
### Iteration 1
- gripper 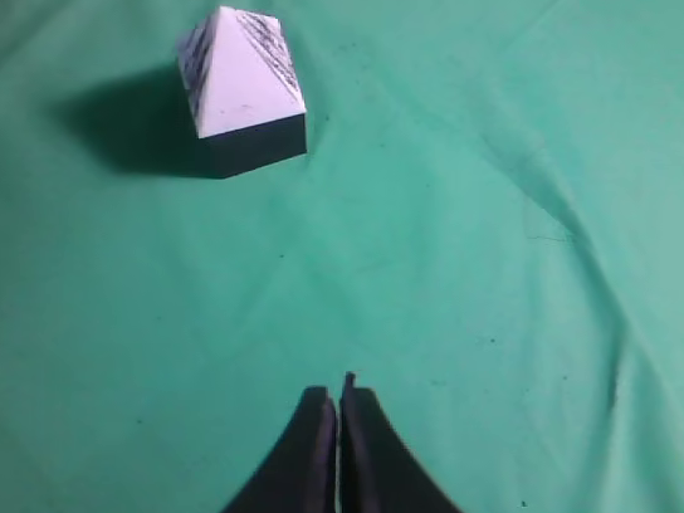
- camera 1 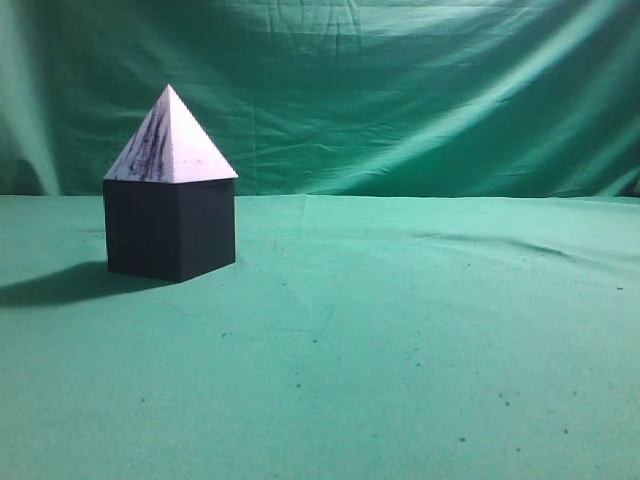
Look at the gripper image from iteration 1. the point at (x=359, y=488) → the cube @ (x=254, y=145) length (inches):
11.5

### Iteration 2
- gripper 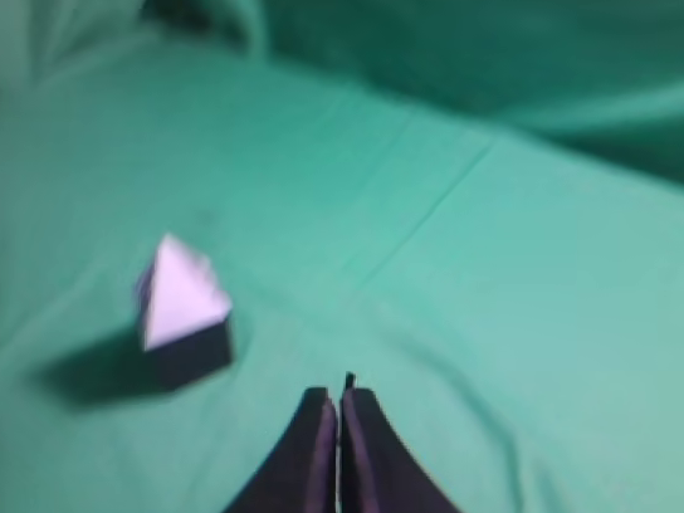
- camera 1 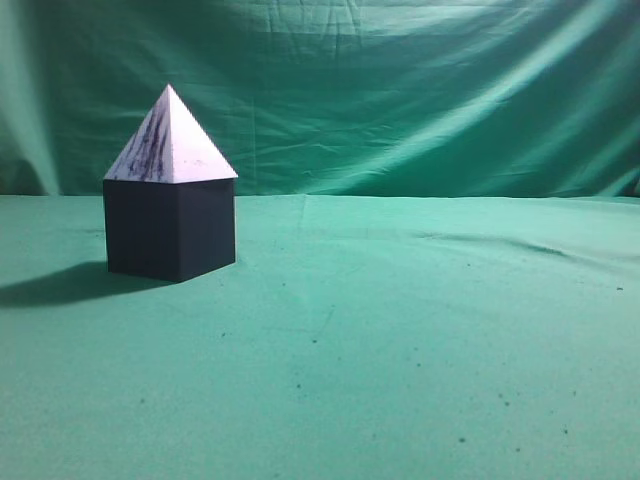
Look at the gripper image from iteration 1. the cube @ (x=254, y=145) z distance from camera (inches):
13.9
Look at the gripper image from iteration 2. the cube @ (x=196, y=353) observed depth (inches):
18.2
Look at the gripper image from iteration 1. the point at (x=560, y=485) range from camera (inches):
13.9
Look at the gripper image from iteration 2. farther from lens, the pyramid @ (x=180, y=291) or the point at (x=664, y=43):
point at (x=664, y=43)
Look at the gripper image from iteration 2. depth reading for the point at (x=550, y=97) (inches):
28.3
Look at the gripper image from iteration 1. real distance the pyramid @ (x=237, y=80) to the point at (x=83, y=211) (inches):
5.5
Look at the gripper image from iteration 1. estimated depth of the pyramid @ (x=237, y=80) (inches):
12.3
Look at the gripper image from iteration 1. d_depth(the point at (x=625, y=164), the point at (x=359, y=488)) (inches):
12.9
